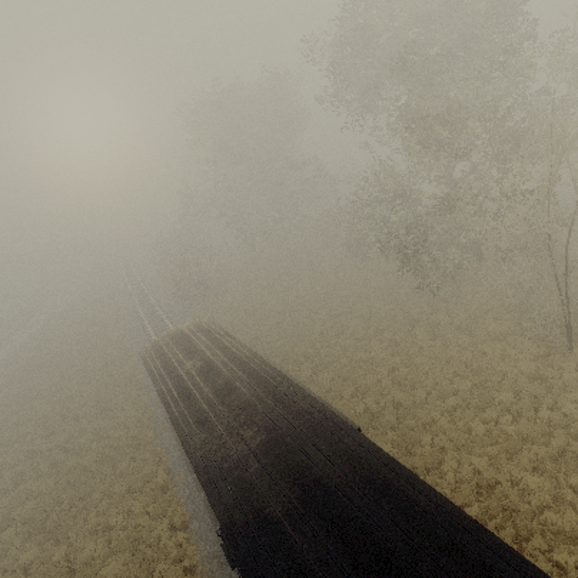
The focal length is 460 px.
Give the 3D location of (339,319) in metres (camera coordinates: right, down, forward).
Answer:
(3.28, 1.80, 29.28)

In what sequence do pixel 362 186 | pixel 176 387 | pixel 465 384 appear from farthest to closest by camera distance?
pixel 362 186, pixel 465 384, pixel 176 387

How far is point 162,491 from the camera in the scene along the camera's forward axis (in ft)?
68.9

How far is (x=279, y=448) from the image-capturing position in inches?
434

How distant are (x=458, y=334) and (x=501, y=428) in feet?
20.6

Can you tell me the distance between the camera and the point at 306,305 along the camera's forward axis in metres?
34.2

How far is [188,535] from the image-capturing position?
17.7 metres

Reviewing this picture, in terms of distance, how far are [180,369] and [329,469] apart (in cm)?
893

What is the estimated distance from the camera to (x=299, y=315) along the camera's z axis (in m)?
32.8

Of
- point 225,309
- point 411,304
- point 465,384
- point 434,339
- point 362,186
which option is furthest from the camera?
point 225,309

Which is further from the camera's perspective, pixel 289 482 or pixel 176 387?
pixel 176 387

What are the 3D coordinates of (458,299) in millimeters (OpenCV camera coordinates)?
(9706, 509, 25996)

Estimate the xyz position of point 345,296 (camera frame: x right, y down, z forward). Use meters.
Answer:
(4.09, 0.42, 32.75)

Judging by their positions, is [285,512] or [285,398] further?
[285,398]

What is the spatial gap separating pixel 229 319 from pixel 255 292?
178 inches

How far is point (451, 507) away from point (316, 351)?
18771 millimetres

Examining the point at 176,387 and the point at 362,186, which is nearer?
the point at 176,387

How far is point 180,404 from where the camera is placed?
15.1m

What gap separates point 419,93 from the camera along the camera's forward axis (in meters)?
21.5

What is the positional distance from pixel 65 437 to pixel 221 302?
1636 cm

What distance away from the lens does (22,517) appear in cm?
2262
